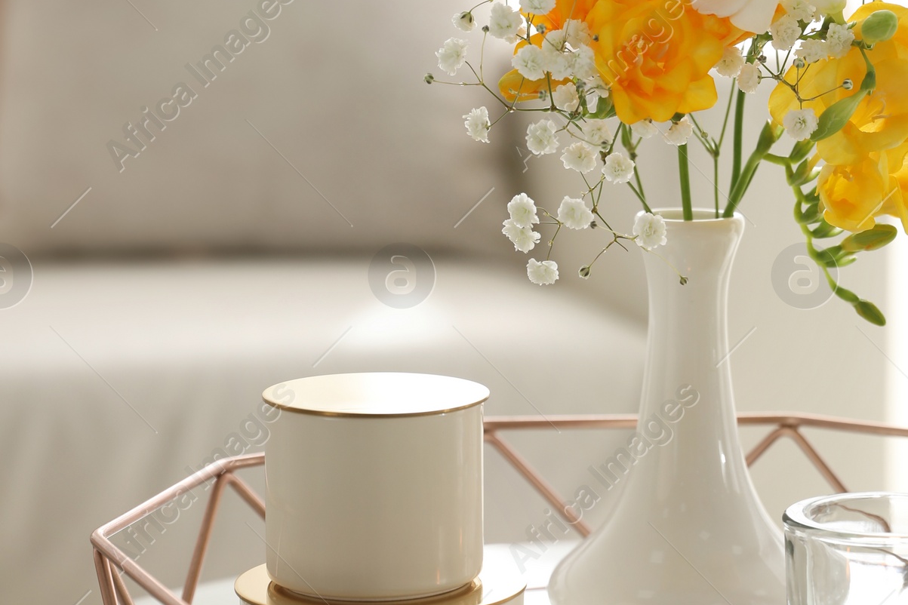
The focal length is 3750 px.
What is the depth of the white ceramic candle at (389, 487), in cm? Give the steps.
Edges: (376, 373), (376, 602)
True size ≈ 7.3 cm
Apparent size = 602 - 373 = 229 px
Distance from the camera = focal length * true size / apparent size = 3750 * 7.3 / 229 = 119.5 cm
